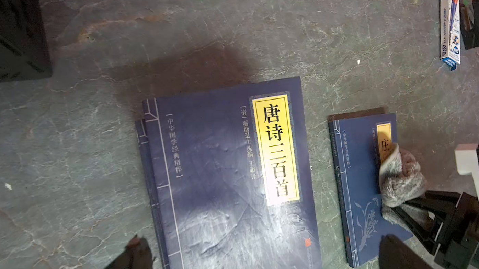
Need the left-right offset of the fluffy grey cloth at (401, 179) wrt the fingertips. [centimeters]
18.6 cm right, roughly.

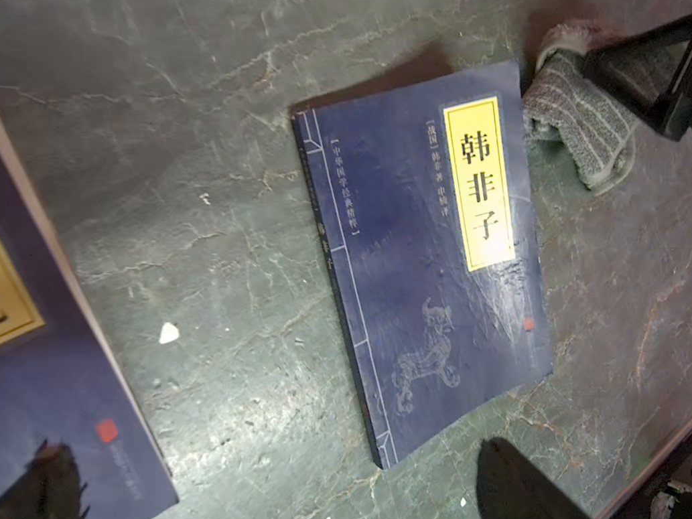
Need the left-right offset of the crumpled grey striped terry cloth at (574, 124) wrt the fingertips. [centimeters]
19.6 cm right, roughly.

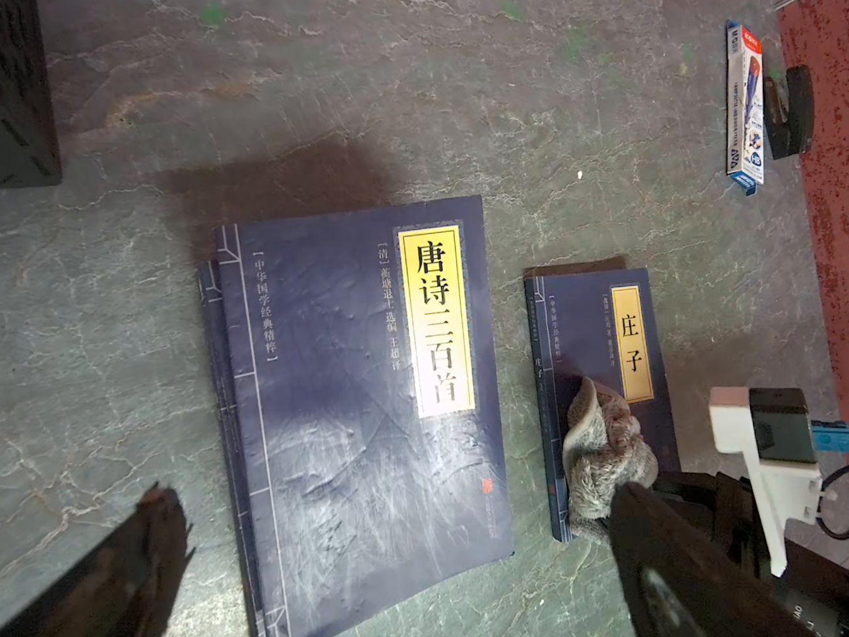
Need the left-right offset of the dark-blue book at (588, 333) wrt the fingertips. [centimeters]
15.6 cm right, roughly.

